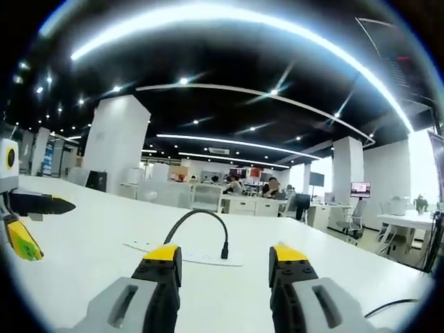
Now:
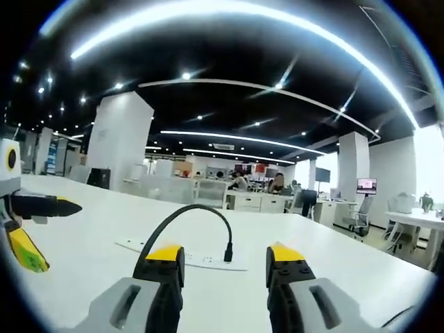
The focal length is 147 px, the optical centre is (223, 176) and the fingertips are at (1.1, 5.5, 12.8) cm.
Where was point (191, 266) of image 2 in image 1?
[189, 262]
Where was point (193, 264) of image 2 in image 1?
[191, 260]
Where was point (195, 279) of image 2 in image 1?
[194, 274]
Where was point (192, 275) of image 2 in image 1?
[191, 271]
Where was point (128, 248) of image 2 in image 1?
[135, 248]
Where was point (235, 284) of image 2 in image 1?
[231, 277]
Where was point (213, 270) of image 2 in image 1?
[210, 266]
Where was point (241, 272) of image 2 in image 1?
[236, 268]
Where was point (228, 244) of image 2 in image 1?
[224, 243]
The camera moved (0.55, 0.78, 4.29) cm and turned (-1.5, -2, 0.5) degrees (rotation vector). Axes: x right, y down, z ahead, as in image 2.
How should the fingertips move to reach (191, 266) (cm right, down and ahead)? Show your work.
Same point in image 1: (189, 262)
Lens distortion: too large to triangulate
Estimated depth ≈ 24.2 cm
Right of the camera ≈ -6.3 cm
Down from the camera ≈ 17.5 cm
Offset = (right, down, depth) − fingertips = (-6.3, 17.5, 24.2) − (1.1, 5.5, 12.8) = (-7.4, 12.0, 11.4) cm
Would closing now pinch that exact spot? no
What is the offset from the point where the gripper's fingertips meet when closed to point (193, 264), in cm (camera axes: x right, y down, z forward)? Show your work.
Same point in image 1: (191, 260)
Lens distortion: too large to triangulate
Estimated depth ≈ 24.4 cm
Right of the camera ≈ -5.9 cm
Down from the camera ≈ 17.2 cm
Offset = (right, down, depth) − fingertips = (-5.9, 17.2, 24.4) − (1.1, 5.5, 12.8) = (-7.0, 11.7, 11.6) cm
Would closing now pinch that exact spot? no
